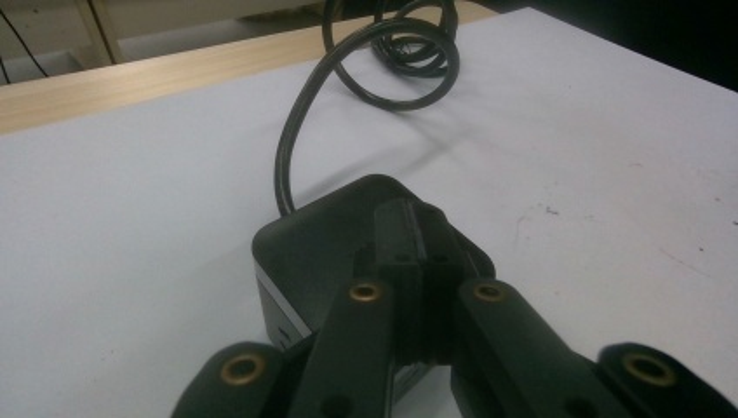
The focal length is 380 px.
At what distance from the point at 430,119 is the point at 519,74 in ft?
0.431

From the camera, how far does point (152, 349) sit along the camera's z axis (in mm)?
144

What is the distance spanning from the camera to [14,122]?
25.0 centimetres

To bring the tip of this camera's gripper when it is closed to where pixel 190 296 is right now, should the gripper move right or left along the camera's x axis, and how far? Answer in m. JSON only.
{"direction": "left", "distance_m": 0.086}

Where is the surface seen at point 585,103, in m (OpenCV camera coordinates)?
(0.188, -0.092, 0.326)

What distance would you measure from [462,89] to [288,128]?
19.0 cm

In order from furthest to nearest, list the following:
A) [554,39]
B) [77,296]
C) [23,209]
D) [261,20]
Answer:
[261,20] > [554,39] > [23,209] > [77,296]

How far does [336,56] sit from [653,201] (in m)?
0.222

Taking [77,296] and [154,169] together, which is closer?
[77,296]

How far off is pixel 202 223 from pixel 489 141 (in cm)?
19.4

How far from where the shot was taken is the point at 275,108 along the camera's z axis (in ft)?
0.857

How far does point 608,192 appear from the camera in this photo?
244 mm

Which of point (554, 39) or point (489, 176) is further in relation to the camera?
point (554, 39)

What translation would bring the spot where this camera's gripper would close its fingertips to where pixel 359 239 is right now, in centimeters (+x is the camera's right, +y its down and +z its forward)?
(-1.3, 0.2, 0.0)

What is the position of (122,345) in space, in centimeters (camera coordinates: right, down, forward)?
(-9.4, 5.2, 14.3)

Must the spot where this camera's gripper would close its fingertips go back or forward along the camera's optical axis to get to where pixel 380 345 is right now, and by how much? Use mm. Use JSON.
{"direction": "back", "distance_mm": 56}

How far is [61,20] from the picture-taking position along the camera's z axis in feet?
3.508

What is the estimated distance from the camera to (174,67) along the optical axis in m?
0.322

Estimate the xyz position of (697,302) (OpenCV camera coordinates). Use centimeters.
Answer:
(16.8, 4.8, 19.2)

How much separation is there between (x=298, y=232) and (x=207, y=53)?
30.1cm

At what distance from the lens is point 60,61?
129.1 centimetres

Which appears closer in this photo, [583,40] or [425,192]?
[425,192]

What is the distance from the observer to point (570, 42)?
1.368 ft

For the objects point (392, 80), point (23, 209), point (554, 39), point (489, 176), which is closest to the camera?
point (23, 209)

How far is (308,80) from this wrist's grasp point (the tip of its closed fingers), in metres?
0.100

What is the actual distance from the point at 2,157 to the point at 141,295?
0.126m

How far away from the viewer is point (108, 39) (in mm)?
1174
